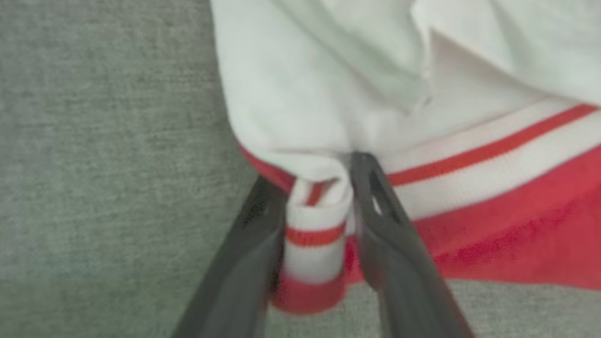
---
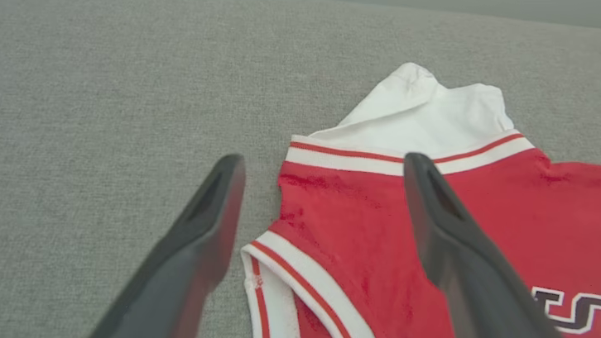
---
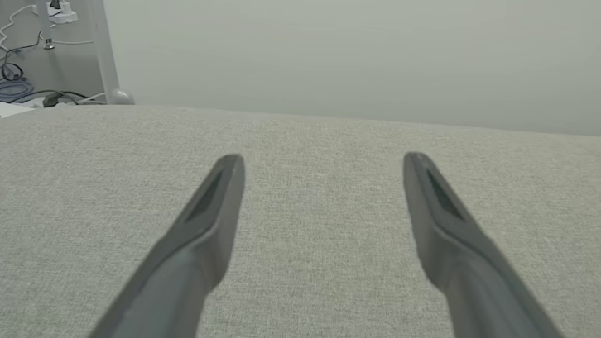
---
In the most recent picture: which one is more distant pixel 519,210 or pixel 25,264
Farther: pixel 519,210

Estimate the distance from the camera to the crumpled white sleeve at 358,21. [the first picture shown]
That's 0.078 metres.

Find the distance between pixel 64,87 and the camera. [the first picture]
I'd estimate 0.078 metres.

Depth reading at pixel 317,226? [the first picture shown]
I'd estimate 0.079 metres.

